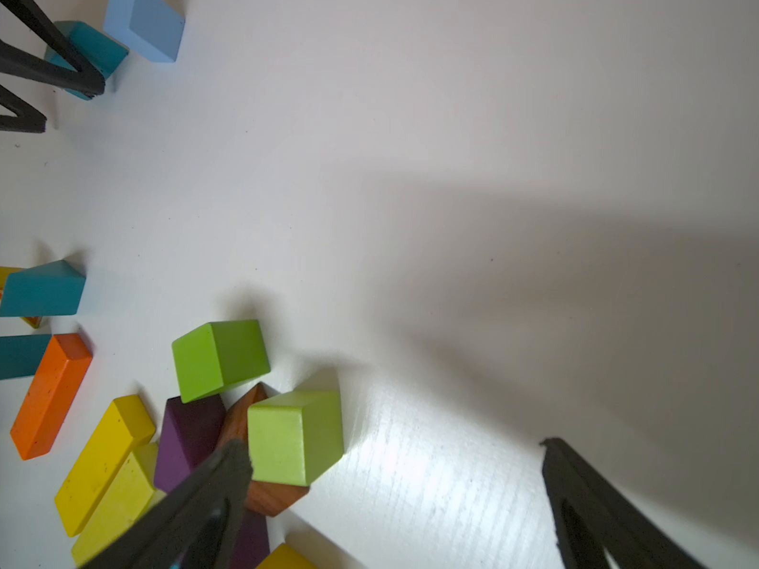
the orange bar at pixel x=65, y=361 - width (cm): 3.2
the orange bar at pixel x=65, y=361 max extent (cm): 9.5
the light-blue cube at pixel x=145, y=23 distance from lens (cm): 20.4
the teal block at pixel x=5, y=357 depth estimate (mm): 233
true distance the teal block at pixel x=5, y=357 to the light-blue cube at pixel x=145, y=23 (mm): 241
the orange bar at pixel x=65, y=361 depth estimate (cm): 22.3
